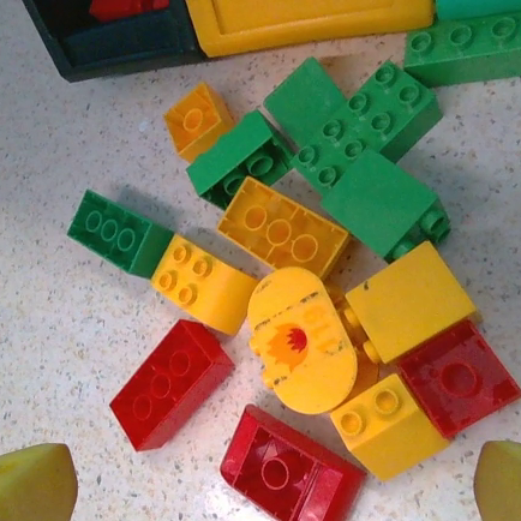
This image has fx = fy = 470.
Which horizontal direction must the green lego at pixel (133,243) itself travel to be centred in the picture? Right
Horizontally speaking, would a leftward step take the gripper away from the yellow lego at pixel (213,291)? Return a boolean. False
